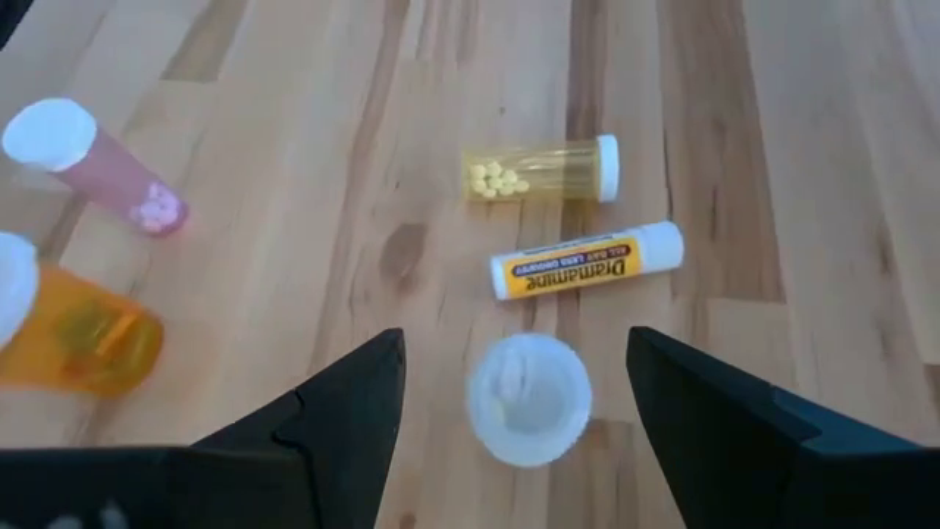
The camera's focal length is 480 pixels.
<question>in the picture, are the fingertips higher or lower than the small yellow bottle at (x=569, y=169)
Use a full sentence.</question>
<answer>In the picture, the fingertips appear lower than the small yellow bottle at (x=569, y=169).</answer>
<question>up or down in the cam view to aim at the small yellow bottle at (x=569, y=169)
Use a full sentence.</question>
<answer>Aiming the end effector at the small yellow bottle at (x=569, y=169) requires, in the camera image, a move up.</answer>
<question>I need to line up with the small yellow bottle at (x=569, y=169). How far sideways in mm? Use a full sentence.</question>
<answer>The lateral offset of the small yellow bottle at (x=569, y=169) from the gripper fingertips is 28 mm to the right.</answer>
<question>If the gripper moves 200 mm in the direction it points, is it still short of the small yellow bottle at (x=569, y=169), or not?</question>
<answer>no</answer>
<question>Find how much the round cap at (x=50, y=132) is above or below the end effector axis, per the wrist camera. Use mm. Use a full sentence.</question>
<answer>In the wrist view, the vertical jog that puts the tool tip in line with the round cap at (x=50, y=132) is 41 mm up.</answer>
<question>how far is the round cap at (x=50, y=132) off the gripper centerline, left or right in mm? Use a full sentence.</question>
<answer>Compared with the fingertips, the round cap at (x=50, y=132) sits off to the side by 157 mm to the left.</answer>
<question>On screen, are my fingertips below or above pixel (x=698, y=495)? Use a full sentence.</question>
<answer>In the camera image, the fingertips are above pixel (x=698, y=495).</answer>
